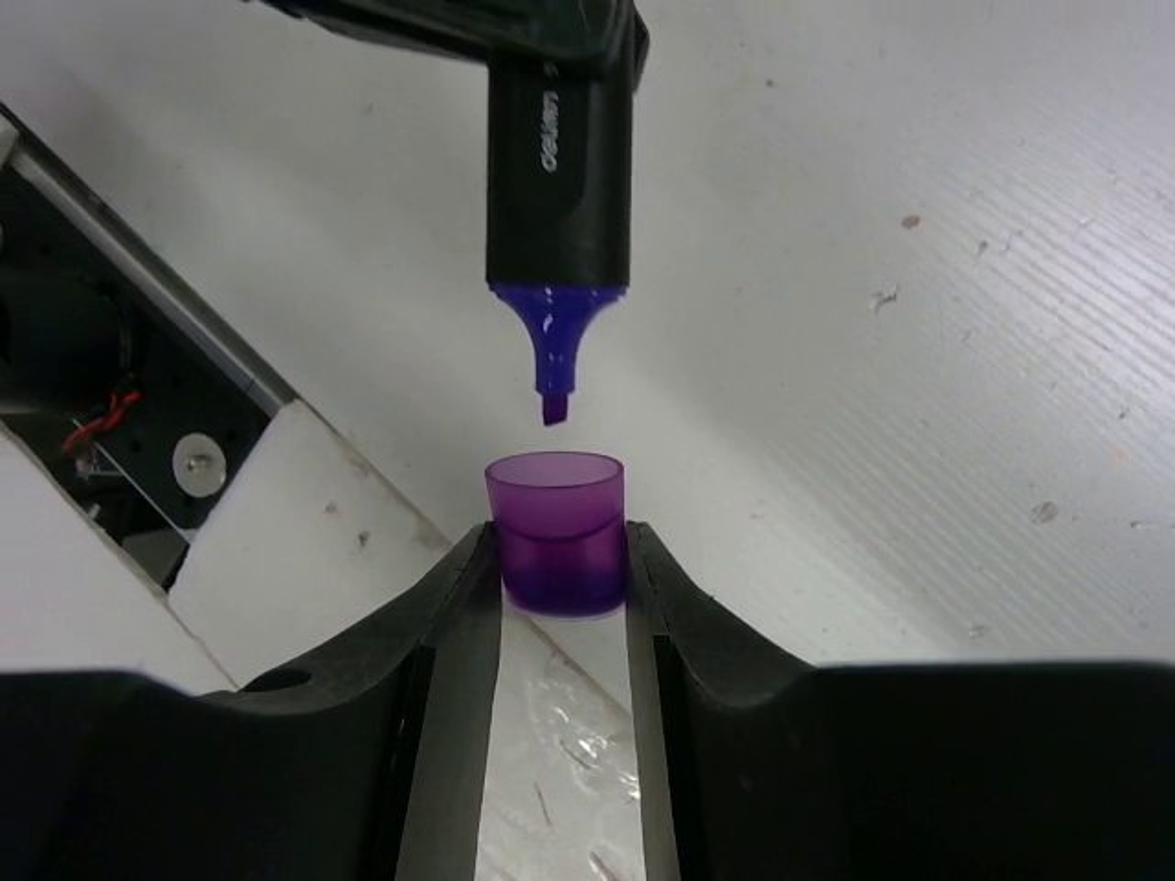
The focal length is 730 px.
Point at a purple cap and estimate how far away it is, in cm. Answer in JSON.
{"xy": [557, 503], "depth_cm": 13.5}
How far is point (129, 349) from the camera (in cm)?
33.0
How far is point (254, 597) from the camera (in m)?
0.336
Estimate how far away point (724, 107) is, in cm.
26.2
